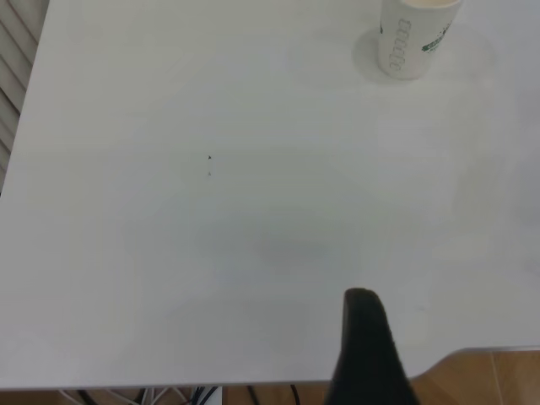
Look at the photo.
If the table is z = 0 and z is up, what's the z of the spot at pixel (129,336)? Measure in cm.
0.0
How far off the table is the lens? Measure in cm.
47.0
